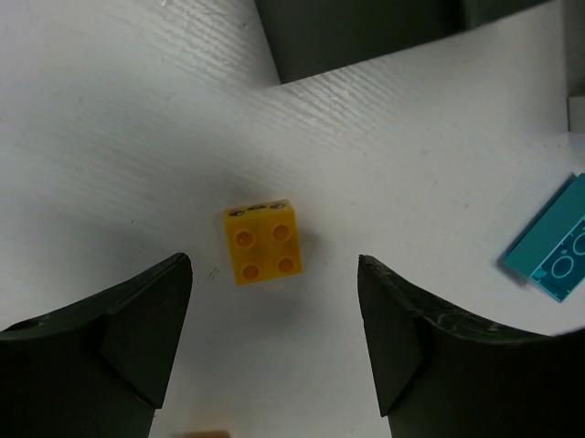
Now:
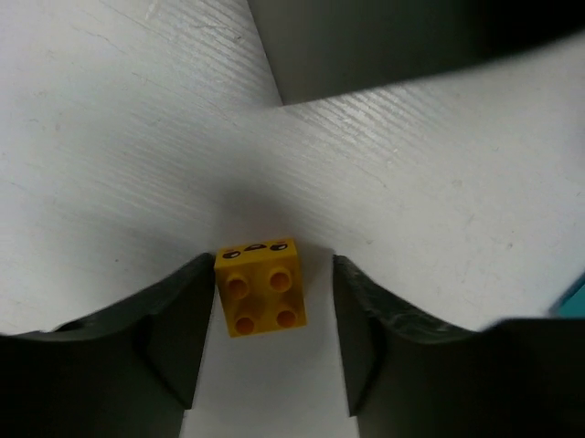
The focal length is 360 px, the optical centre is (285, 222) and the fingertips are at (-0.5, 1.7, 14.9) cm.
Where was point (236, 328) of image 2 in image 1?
[243, 274]
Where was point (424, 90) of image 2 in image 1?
[397, 73]
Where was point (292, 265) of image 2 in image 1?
[291, 220]
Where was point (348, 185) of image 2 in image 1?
[335, 155]
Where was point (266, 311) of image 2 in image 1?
[269, 259]
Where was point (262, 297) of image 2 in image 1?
[266, 247]
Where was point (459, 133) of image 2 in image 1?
[425, 110]
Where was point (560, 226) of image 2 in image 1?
[505, 190]
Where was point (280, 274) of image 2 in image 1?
[281, 226]
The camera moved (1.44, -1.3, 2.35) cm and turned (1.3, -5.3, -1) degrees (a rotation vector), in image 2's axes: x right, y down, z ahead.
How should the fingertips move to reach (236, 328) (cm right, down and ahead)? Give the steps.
In image 1: (243, 274)
Lens distortion: small
Corrected for the turn = (243, 274) rotated by (-1.3, 5.3, 1) degrees = (275, 282)
Disparity in y = 282 - 328 = -46 px
Pixels from centre = 282 - 222 = 60 px
Depth = (focal length * move down - pixels from centre * move ahead) / disparity = (360 * (-1.3) - 60 * 2.35) / (-46) = (-468 - 141) / (-46) = -609 / (-46) = 13.2 cm
Right of the camera = (x - centre x) * depth / focal length = (236 - 285) * 13.2 / 360 = -1.8 cm
Down from the camera = (y - centre y) * depth / focal length = (328 - 222) * 13.2 / 360 = 3.9 cm
Offset = (right, down, depth) - fingertips = (-1.8, 3.9, 13.2) - (-0.5, 1.7, 14.9) = (-1.3, 2.2, -1.7) cm
Would closing now pinch that exact spot? maybe
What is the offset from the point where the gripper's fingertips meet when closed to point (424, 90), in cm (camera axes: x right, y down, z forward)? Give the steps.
In image 1: (397, 73)
Lens distortion: small
Corrected for the turn = (397, 73) rotated by (-1.3, 5.3, 1) degrees = (436, 80)
Disparity in x = 436 - 424 = 12 px
Pixels from centre = 436 - 285 = 151 px
Depth = (focal length * move right - pixels from centre * move ahead) / disparity = (360 * 1.44 - 151 * 2.35) / 12 = (518.4 - 354.85) / 12 = 163.55 / 12 = 13.6 cm
Right of the camera = (x - centre x) * depth / focal length = (424 - 285) * 13.6 / 360 = 5.3 cm
Down from the camera = (y - centre y) * depth / focal length = (90 - 222) * 13.6 / 360 = -5.0 cm
Offset = (right, down, depth) - fingertips = (5.3, -5.0, 13.6) - (-0.5, 1.7, 14.9) = (5.8, -6.7, -1.3) cm
Would closing now pinch that exact spot? no
